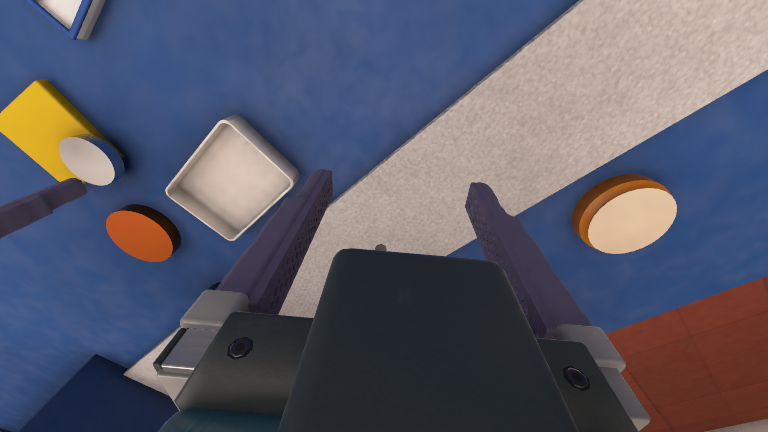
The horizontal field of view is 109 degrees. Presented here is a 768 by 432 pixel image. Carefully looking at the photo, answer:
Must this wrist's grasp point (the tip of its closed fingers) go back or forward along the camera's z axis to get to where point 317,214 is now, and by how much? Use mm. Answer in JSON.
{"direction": "back", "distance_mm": 33}

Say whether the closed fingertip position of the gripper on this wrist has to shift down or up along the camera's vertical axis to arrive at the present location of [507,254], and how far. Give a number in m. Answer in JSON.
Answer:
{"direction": "down", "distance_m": 0.031}

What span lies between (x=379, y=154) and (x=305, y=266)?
0.666 ft

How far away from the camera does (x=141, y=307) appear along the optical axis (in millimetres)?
508

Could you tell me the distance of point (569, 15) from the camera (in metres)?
0.244

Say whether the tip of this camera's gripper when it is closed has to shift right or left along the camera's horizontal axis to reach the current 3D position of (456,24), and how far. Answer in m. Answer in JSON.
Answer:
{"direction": "right", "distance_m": 0.059}

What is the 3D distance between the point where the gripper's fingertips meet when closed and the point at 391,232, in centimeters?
21.0

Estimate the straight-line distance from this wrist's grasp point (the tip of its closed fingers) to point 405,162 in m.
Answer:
0.161

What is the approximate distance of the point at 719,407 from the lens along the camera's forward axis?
210.7cm

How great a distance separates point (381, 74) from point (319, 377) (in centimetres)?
30.5

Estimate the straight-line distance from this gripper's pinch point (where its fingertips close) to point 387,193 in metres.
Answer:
0.177

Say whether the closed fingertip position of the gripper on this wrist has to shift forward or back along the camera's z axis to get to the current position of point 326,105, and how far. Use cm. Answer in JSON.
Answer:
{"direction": "forward", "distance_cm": 14.0}

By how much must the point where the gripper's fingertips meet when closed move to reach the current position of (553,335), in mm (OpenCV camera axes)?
(38, 50, -89)

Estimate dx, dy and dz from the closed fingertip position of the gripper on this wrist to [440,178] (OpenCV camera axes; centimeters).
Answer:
(5.7, -2.8, 16.2)

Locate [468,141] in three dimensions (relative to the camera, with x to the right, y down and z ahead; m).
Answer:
(0.093, -0.082, 0.305)

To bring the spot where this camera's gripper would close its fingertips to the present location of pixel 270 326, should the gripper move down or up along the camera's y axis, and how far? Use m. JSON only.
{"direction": "down", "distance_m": 0.040}

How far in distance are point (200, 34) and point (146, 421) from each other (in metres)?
0.774

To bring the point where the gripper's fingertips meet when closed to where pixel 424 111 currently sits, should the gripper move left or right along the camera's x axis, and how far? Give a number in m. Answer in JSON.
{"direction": "right", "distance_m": 0.035}

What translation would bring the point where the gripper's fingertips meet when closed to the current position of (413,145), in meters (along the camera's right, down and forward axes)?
(0.023, -0.062, 0.143)

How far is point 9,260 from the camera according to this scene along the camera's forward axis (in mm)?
463
